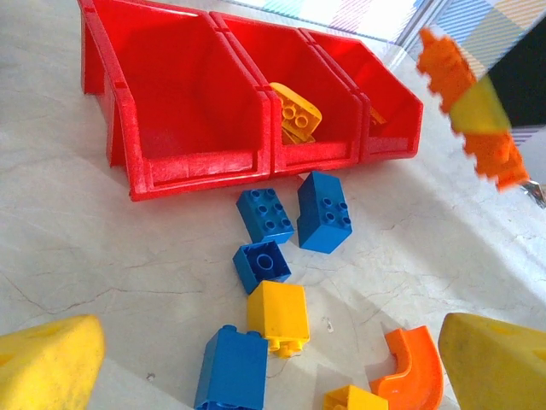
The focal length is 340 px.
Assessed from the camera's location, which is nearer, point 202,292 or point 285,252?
point 202,292

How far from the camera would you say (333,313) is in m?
0.273

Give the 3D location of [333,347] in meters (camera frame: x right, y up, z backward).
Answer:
(0.050, -0.107, -0.254)

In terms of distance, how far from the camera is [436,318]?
12.43 inches

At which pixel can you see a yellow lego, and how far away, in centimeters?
[295, 111], 34.2 centimeters

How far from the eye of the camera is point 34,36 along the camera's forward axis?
1.079ft

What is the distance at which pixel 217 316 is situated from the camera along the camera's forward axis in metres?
0.233

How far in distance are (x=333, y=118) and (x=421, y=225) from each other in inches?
6.55

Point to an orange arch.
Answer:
(409, 366)

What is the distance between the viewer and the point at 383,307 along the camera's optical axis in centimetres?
29.8

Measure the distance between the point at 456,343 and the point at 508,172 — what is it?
6.73 inches

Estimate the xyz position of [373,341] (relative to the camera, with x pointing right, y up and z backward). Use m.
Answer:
(0.086, -0.110, -0.272)

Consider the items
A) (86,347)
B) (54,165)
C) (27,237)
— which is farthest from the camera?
(54,165)

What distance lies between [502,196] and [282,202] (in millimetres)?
422

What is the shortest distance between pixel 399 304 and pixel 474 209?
0.837 ft

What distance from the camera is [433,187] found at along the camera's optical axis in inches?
18.27

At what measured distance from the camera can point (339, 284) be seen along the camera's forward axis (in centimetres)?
29.3

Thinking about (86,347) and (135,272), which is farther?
(135,272)

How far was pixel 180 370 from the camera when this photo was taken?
20.3 centimetres
